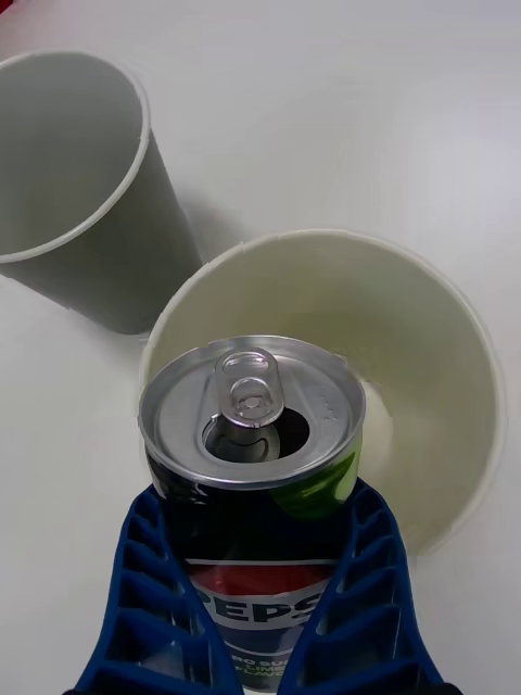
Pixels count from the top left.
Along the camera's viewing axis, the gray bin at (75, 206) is 49.3 centimetres out.
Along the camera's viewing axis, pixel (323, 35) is 62.5 centimetres out.
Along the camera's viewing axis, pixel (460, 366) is 27.8 centimetres out.
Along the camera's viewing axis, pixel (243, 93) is 61.5 centimetres out.
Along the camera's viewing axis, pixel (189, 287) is 27.6 centimetres out.
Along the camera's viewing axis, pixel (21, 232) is 43.5 centimetres out.
